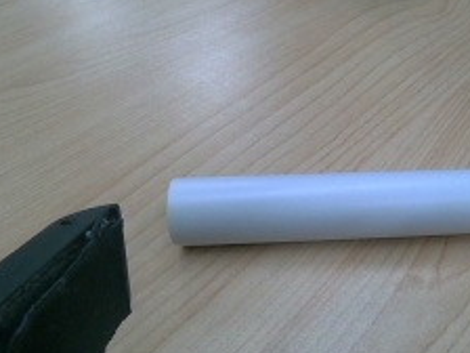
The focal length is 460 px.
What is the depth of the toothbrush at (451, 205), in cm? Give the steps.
Physical span: about 2.4 cm
Edge pixels: (450, 171), (452, 234)
Span in the image = sqrt((452 - 450)^2 + (234 - 171)^2) = 63 px
Distance from the camera = focal length * physical span / span in the image = 460 * 2.4 / 63 = 17.5 cm
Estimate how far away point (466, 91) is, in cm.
23.8
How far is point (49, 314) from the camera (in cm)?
6.6
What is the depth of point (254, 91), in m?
0.24
